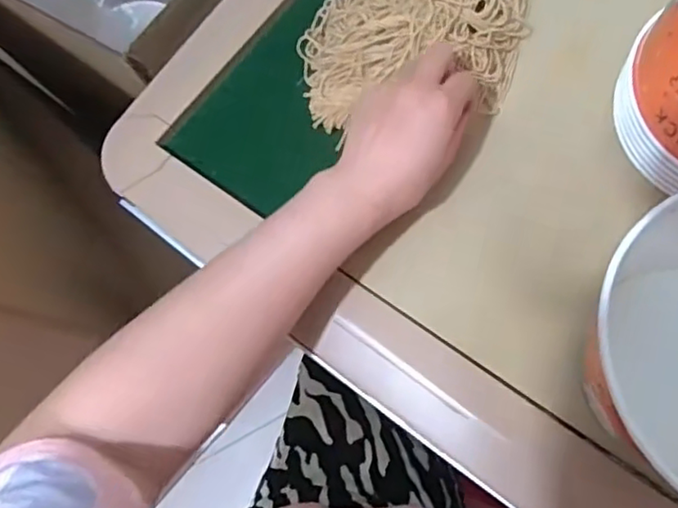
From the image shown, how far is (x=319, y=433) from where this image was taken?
1.900ft

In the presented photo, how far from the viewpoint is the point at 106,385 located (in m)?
0.340

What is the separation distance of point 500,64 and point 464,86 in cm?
9.2

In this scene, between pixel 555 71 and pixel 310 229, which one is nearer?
pixel 310 229

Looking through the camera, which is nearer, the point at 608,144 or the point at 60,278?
the point at 608,144

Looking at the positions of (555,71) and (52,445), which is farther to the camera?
(555,71)

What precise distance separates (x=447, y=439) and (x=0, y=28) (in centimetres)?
94.4

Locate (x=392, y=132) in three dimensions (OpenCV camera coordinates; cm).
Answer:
(3.4, -7.6, 37.7)

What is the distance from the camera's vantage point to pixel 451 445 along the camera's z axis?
437mm

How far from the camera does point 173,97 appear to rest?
509 mm

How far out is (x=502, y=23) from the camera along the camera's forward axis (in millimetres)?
454

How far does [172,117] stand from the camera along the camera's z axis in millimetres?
502

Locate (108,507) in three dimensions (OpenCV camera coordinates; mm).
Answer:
(-96, 107, 294)

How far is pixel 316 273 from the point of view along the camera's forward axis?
0.378m

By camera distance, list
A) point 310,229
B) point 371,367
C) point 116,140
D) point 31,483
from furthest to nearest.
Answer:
1. point 116,140
2. point 371,367
3. point 310,229
4. point 31,483

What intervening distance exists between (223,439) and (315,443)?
686 millimetres

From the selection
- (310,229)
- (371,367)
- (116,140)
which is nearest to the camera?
(310,229)

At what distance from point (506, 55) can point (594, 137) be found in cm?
9.7

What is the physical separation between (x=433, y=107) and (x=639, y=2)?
0.235 metres

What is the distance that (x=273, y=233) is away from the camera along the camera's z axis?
370 millimetres

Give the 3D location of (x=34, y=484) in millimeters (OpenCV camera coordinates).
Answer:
(-125, 95, 293)

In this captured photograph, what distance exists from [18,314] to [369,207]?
30.0 cm

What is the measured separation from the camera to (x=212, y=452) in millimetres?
1219
